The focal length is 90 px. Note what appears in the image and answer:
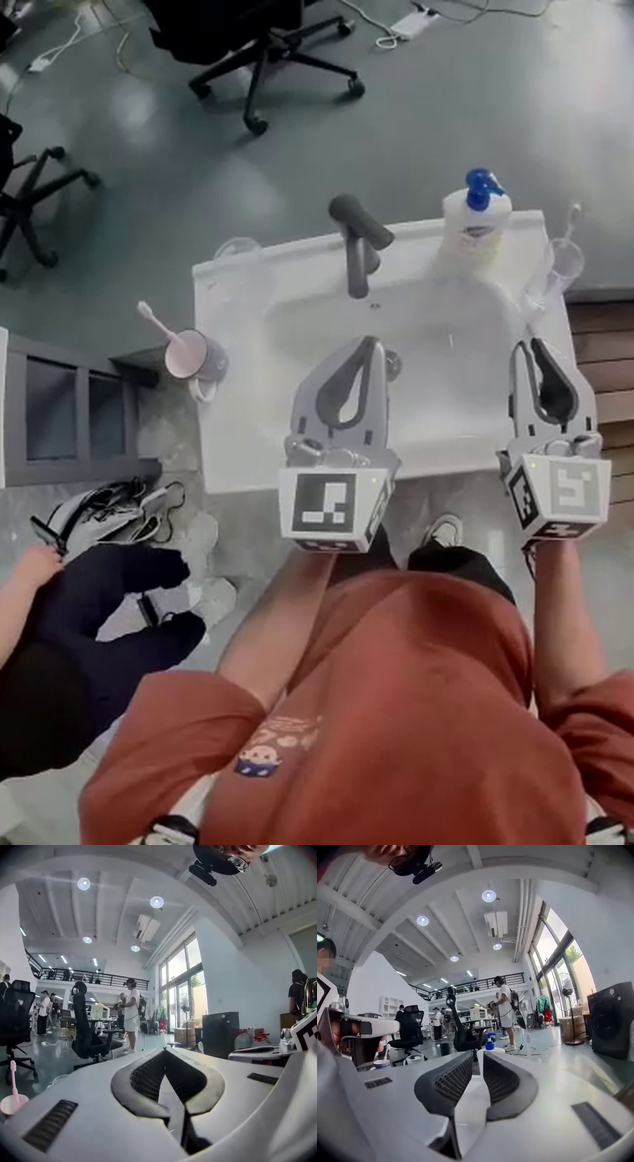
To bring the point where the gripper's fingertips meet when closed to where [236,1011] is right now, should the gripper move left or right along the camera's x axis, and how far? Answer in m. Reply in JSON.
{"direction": "right", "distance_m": 1.881}

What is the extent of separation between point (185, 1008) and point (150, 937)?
4724 millimetres

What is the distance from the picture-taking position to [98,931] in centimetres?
473.8

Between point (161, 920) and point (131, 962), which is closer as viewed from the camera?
point (161, 920)

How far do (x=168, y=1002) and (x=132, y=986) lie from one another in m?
3.262

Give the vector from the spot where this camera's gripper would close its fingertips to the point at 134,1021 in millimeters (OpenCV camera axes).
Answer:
(-541, 353, 1918)

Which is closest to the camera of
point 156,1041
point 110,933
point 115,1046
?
point 115,1046

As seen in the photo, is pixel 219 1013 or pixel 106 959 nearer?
pixel 219 1013

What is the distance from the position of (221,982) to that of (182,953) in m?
2.979

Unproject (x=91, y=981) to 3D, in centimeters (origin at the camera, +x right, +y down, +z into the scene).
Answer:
(-458.5, -147.3, 557.7)

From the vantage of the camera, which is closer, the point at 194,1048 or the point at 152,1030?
the point at 194,1048

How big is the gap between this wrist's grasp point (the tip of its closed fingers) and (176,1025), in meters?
4.455

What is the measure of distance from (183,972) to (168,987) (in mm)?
1311

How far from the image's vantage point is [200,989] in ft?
11.008

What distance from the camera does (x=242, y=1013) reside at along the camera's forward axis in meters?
1.731

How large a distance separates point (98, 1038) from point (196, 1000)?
3.368 m

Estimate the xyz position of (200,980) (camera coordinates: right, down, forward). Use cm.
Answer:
(161.3, -90.1, 336.7)

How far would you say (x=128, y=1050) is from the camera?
7.247 feet

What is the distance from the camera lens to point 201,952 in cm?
286.6

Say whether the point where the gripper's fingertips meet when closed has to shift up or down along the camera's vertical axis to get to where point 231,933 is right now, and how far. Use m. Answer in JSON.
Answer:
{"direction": "up", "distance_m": 1.525}

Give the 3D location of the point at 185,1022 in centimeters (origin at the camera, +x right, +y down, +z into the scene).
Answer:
(94.6, 68.7, 327.0)

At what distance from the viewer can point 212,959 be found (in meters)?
2.476

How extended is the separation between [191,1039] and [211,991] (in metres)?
1.560

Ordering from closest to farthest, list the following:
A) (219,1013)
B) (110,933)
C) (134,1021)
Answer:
1. (219,1013)
2. (134,1021)
3. (110,933)

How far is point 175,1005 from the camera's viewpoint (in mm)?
4568

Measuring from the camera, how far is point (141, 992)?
265.42 inches

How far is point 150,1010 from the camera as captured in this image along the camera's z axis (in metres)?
6.425
